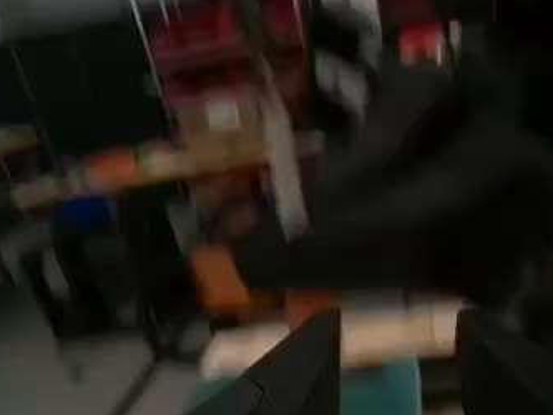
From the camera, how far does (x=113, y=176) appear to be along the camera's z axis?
2.771 m

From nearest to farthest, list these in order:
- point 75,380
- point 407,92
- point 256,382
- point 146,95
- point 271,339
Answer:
point 256,382 < point 407,92 < point 271,339 < point 75,380 < point 146,95

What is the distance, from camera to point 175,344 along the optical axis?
257.2cm

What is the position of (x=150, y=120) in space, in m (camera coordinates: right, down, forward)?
(-0.924, -0.645, 4.281)

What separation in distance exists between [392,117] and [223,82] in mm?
3636

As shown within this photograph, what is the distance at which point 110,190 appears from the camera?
2778 mm

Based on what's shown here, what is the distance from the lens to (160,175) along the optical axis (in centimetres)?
268.5

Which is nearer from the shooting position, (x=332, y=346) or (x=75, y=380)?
(x=332, y=346)

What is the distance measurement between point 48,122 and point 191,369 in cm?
278.4

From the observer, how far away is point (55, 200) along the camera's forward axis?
2.900m

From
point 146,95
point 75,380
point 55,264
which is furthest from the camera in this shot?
point 146,95

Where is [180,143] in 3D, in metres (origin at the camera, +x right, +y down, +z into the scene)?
(-0.502, -0.337, 3.034)

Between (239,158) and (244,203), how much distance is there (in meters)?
0.215

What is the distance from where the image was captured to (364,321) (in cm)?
66.4

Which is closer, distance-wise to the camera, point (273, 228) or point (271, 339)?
point (273, 228)

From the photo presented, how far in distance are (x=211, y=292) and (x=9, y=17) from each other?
3.193 meters

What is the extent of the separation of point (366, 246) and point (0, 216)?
12.799ft

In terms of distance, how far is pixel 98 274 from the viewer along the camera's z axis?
2.739 m

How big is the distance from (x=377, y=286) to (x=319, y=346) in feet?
0.214

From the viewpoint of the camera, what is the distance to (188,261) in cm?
256.7

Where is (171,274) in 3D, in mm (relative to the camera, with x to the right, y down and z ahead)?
(-516, 344, 2808)

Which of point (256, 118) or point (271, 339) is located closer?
point (271, 339)

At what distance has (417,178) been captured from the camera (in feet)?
0.473
